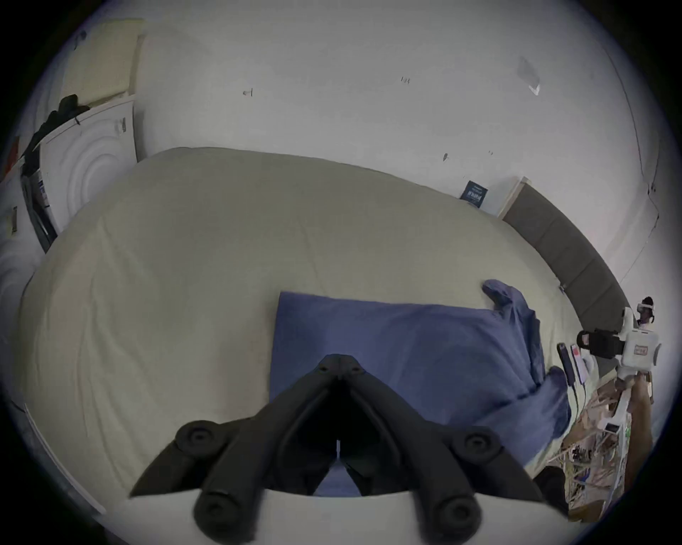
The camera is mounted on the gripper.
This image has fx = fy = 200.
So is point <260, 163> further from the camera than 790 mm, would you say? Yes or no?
No.
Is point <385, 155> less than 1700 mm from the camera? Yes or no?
Yes.
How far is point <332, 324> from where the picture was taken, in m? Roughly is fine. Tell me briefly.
Along the camera's viewing axis, point <332, 324> is 0.25 m out.
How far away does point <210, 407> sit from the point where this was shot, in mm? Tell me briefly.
Along the camera's viewing axis, point <210, 407> is 148 mm out.
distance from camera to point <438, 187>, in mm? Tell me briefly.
Point <438, 187> lies at roughly 959 mm from the camera.
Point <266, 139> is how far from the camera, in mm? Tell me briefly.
The camera is separated from point <266, 139> by 729 mm.
